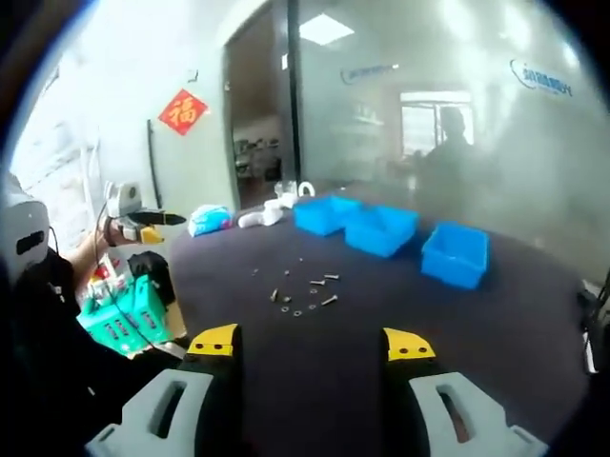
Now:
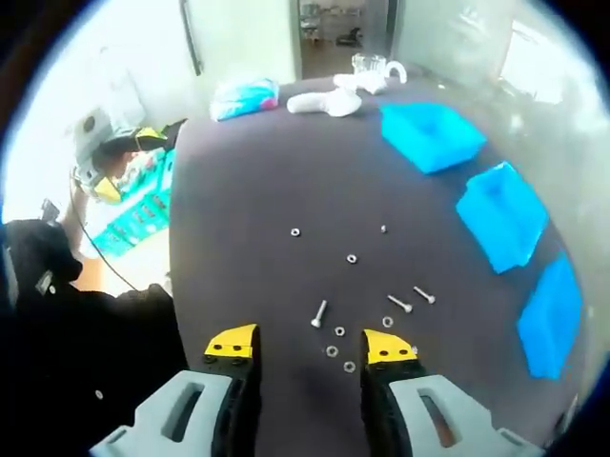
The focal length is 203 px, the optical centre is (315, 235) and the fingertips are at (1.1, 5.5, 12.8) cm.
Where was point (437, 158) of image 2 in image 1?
[331, 225]
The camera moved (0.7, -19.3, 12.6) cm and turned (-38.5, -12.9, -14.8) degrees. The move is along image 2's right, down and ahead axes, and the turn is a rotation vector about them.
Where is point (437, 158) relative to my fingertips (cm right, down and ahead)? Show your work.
In image 1: (331, 225)
Lens distortion: too large to triangulate
Estimated depth ≈ 23.0 cm
Right of the camera ≈ 16.9 cm
Down from the camera ≈ -10.6 cm
Offset = (right, down, depth) - fingertips = (16.9, -10.6, 23.0) - (1.1, 5.5, 12.8) = (15.8, -16.1, 10.2) cm
Between the fingers? no
